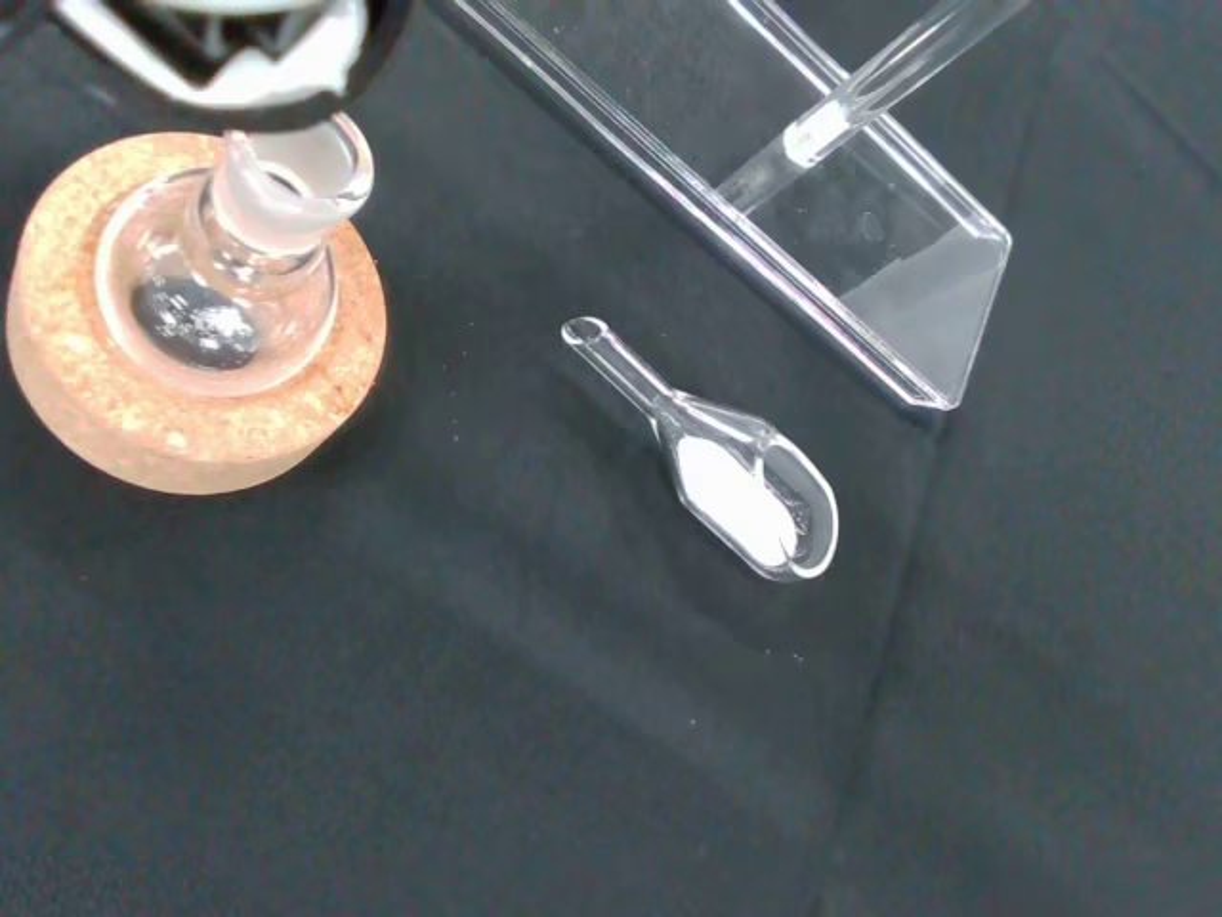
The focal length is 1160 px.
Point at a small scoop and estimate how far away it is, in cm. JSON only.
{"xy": [745, 478], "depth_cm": 35.2}
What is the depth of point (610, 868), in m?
0.306
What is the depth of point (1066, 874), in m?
0.395
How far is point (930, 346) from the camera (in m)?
0.429
